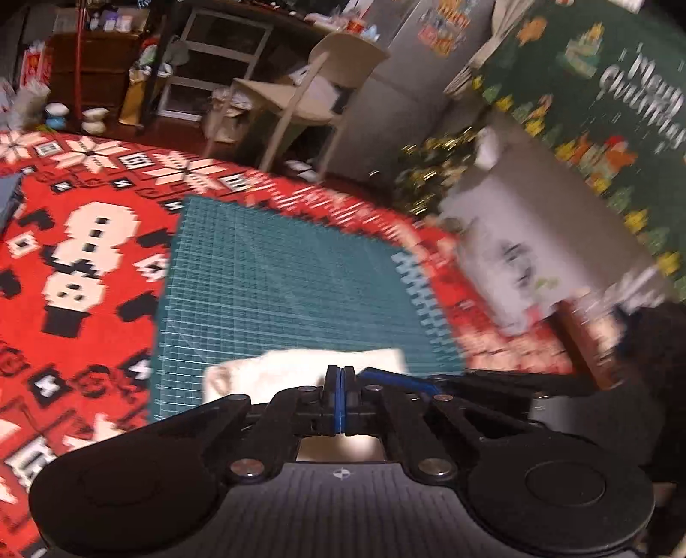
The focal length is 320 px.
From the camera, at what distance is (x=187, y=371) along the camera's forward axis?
7.16 inches

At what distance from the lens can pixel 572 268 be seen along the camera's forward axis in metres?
1.002

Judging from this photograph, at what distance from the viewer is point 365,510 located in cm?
4.9

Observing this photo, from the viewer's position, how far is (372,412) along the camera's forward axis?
10.5cm

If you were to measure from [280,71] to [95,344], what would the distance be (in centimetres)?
172.1

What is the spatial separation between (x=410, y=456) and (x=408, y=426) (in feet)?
0.053

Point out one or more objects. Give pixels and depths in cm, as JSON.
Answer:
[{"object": "green cutting mat", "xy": [279, 283], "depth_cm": 27.3}, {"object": "grey garment", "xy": [514, 266], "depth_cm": 49.7}, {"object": "folded white cloth", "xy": [274, 368], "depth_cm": 15.9}]

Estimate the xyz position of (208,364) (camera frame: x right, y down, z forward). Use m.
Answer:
(-0.088, 0.042, 0.193)

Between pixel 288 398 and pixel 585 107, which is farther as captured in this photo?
pixel 585 107

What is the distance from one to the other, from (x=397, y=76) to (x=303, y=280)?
1473 mm

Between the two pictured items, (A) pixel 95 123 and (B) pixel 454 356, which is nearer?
(B) pixel 454 356

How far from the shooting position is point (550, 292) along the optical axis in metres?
1.060

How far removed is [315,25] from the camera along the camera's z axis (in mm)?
1130

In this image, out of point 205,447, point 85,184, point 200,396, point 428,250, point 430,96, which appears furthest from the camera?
point 430,96

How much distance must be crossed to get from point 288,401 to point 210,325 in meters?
0.139

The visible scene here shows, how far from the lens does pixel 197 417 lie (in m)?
0.083

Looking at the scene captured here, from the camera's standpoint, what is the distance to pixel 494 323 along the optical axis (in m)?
0.419

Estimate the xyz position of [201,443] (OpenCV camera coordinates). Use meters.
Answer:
(-0.034, 0.034, 0.065)
